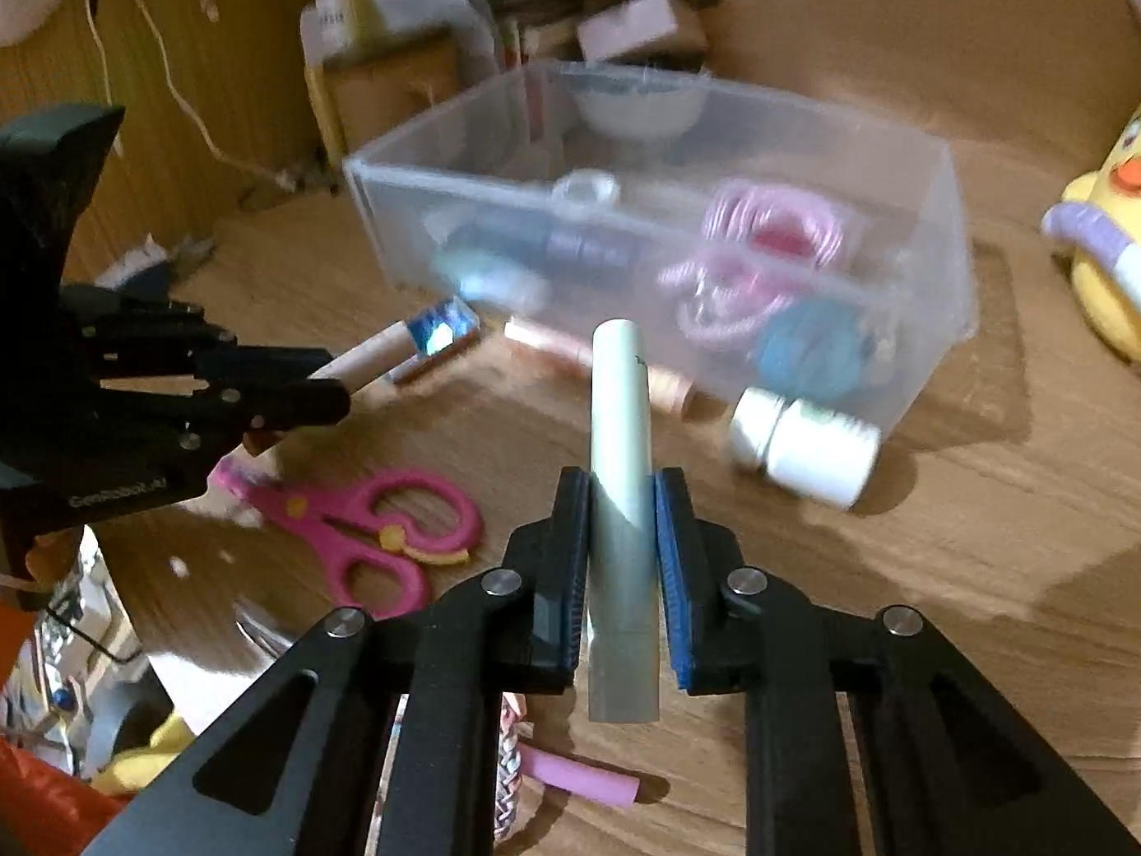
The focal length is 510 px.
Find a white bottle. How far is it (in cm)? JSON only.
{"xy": [807, 444], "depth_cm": 15.0}
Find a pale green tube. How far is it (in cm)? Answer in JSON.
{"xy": [622, 439], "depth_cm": 11.8}
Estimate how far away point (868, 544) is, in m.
0.150
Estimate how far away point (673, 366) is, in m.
0.192
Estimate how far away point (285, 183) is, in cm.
35.0
